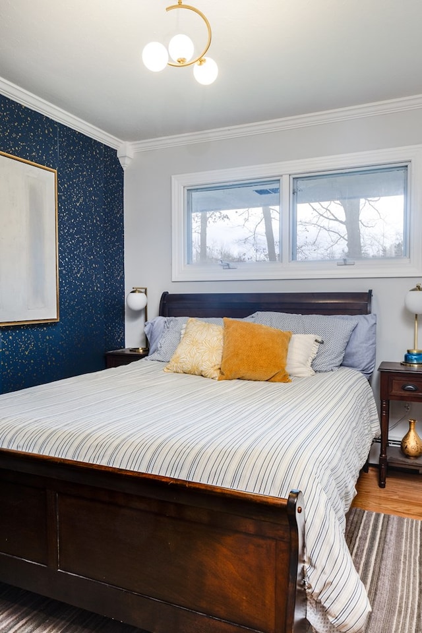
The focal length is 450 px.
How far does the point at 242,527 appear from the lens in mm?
1234

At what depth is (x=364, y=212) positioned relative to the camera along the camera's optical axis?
3365 millimetres

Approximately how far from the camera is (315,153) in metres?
3.43

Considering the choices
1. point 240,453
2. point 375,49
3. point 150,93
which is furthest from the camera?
point 150,93

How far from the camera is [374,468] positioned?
320 cm

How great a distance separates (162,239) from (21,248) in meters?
1.31

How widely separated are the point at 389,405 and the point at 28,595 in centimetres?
238

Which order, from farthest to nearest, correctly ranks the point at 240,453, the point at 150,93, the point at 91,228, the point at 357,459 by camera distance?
the point at 91,228 → the point at 150,93 → the point at 357,459 → the point at 240,453

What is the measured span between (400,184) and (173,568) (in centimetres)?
298

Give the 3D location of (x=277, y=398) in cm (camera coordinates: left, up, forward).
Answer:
(-31, -38, 209)

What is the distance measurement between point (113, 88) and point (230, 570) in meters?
2.85

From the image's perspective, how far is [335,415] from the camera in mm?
1885

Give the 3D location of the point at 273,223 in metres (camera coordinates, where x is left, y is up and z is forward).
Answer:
(-0.51, 0.76, 3.65)

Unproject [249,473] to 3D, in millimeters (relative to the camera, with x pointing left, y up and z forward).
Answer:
(-112, -456, 1310)

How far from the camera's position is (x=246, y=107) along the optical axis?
324 centimetres

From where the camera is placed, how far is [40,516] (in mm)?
1547

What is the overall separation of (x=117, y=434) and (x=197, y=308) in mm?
2279

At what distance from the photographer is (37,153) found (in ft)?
10.3

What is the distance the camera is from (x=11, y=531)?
159 centimetres

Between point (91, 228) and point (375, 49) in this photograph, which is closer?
point (375, 49)

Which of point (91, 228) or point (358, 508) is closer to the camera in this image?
point (358, 508)

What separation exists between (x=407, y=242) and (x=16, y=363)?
2.84 m

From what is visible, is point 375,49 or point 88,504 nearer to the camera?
point 88,504
